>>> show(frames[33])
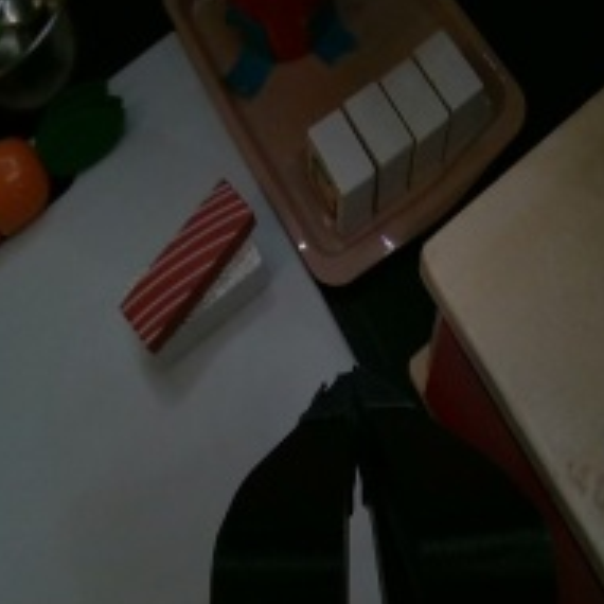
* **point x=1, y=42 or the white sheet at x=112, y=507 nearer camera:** The white sheet at x=112, y=507
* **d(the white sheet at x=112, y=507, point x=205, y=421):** 6.0 cm
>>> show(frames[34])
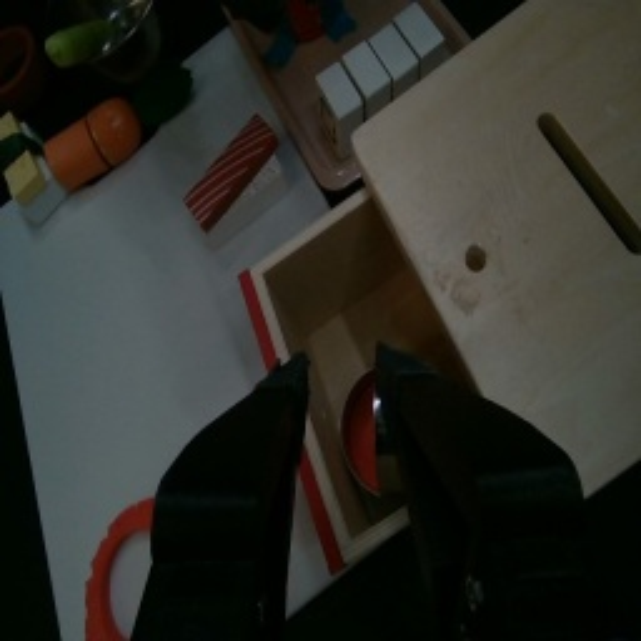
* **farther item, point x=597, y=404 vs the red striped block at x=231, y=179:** The red striped block at x=231, y=179
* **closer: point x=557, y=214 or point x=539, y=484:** Point x=539, y=484
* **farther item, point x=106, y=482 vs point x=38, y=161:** Point x=38, y=161
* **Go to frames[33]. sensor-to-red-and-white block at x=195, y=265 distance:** 27.0 cm
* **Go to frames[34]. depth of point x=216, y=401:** 28.4 cm
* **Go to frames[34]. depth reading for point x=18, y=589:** 27.3 cm
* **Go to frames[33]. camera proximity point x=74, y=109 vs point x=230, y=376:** Point x=230, y=376
